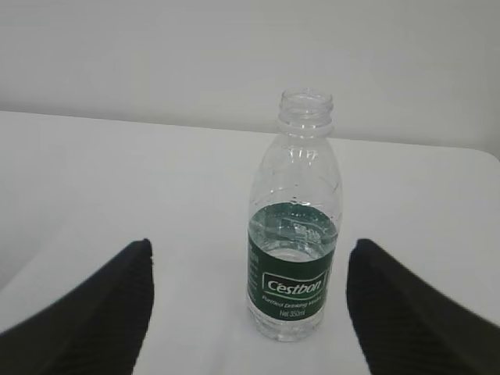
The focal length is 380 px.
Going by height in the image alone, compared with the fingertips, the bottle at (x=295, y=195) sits higher.
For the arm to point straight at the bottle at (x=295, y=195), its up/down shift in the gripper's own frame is 3 centimeters down.
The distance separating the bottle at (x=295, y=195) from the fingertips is 10 centimeters.
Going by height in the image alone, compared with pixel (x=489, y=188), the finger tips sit lower.
